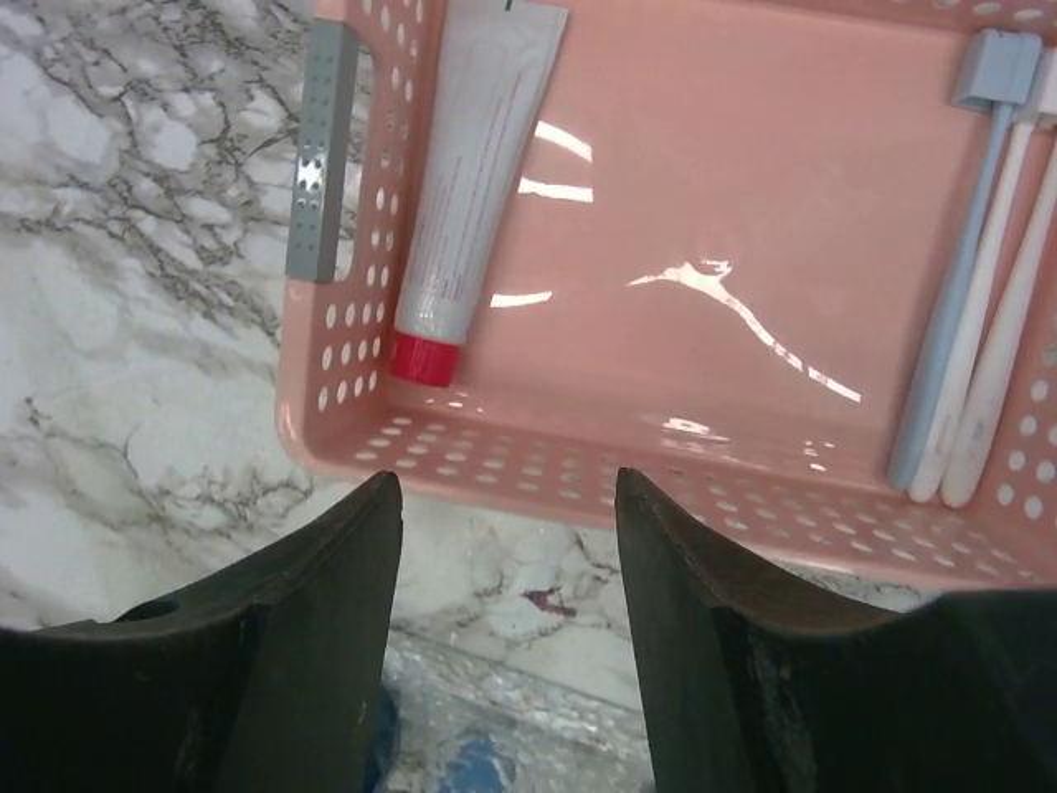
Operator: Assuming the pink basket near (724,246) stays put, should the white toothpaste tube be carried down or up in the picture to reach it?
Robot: down
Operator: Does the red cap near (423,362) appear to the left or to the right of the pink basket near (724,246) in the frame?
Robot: left
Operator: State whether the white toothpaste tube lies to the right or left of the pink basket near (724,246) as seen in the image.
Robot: left
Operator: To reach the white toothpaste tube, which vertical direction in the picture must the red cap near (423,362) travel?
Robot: up
